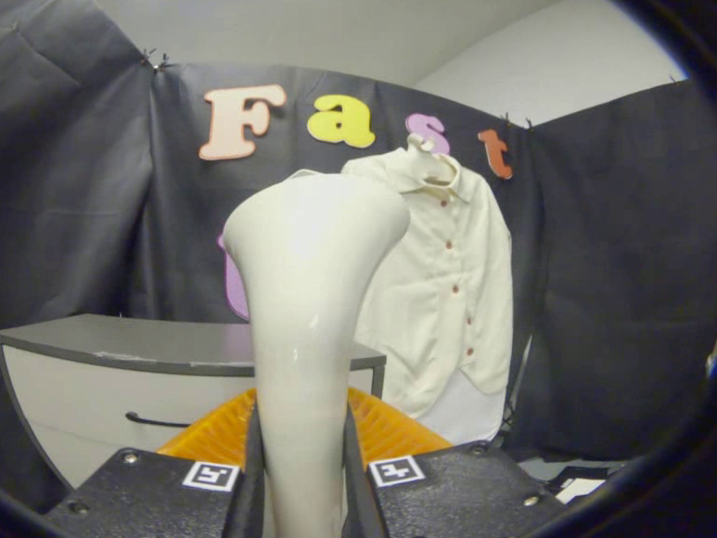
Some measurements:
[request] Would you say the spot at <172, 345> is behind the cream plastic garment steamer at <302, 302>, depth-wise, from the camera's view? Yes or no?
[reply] yes
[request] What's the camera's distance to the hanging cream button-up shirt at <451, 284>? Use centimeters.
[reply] 58
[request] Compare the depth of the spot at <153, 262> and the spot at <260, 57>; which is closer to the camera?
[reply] spot at <153, 262>
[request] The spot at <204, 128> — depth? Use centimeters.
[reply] 73
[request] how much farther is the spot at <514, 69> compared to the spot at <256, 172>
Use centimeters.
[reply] 61
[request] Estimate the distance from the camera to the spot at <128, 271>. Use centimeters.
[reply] 59
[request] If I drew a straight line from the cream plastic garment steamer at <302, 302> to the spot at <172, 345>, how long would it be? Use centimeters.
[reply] 35
